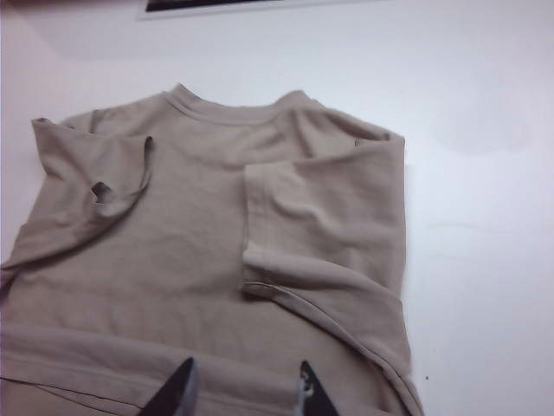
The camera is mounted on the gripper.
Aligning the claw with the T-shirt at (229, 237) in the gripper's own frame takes 53 mm left and 168 mm down.
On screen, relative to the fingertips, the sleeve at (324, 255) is higher.
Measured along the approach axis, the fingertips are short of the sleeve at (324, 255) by 243 mm.
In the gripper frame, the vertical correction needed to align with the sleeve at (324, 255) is 161 mm down.
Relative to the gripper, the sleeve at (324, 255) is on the right.
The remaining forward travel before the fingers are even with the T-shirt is 280 mm.
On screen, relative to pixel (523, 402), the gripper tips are higher.
